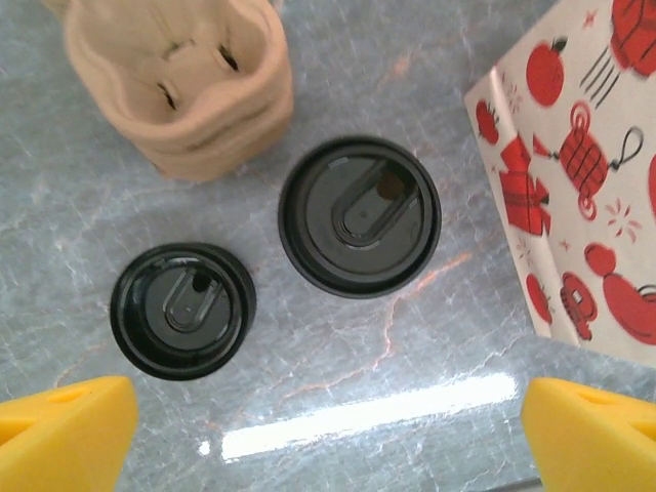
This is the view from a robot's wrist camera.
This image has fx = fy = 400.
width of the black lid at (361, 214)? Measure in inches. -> 3.4
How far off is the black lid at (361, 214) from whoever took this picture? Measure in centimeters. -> 20.8
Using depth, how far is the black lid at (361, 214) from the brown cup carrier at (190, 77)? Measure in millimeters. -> 142
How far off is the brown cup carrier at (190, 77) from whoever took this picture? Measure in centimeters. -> 25.0
